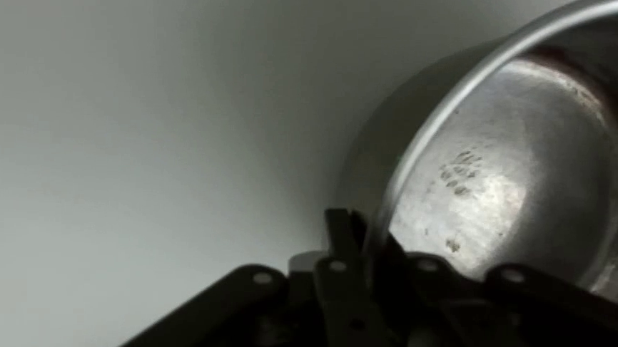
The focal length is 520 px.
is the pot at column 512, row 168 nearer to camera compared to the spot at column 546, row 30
no
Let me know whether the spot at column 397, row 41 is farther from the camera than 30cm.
no
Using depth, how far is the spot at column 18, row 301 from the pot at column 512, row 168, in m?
Just about 0.202m.
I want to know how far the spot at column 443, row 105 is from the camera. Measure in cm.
The spot at column 443, row 105 sits about 13.0cm away.
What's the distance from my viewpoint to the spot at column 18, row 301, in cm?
Somewhere near 19.5cm.
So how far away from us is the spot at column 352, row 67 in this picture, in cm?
Roughly 21.2cm.
